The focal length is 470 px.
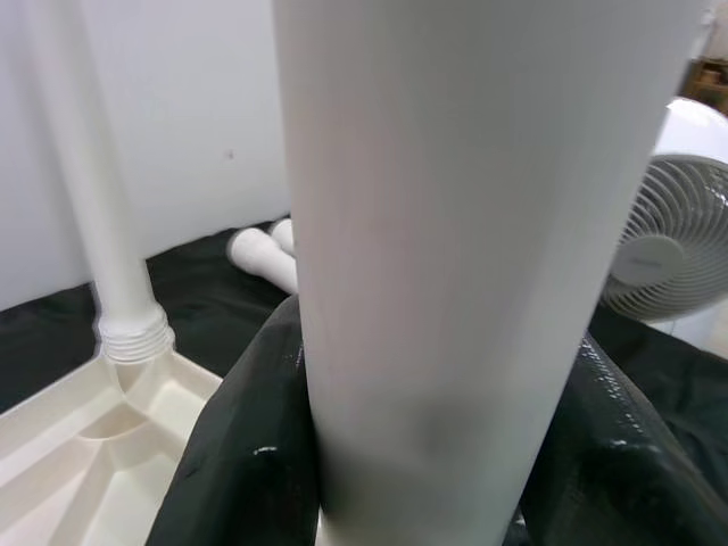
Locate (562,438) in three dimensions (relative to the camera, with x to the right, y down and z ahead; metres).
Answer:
(0.026, 0.022, 0.059)

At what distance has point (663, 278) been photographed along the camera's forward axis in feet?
1.471

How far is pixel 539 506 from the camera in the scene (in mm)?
62

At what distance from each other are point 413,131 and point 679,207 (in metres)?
0.465

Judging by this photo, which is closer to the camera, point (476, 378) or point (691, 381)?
point (476, 378)

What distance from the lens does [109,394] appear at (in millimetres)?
330

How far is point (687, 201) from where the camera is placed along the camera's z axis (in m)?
0.410

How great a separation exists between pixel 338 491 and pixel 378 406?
18 millimetres

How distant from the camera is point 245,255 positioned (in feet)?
1.719

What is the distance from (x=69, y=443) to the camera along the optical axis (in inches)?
10.99

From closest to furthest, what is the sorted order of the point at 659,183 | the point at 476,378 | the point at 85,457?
the point at 476,378 → the point at 85,457 → the point at 659,183

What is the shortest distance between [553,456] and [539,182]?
0.118 feet

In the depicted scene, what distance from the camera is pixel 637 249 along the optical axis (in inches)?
17.41

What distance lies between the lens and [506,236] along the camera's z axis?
0.051 m

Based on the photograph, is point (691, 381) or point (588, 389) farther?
point (691, 381)

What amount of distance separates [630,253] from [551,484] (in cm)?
45.4

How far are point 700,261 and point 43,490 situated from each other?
542 millimetres

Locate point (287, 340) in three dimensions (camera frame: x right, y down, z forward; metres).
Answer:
(-0.012, 0.010, 0.071)

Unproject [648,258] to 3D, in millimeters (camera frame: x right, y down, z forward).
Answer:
(276, -13, 443)

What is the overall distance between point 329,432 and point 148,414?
30.5 centimetres

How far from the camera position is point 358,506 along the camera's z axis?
63 mm

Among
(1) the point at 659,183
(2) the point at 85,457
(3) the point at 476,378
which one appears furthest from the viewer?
(1) the point at 659,183

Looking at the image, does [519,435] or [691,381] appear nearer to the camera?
[519,435]
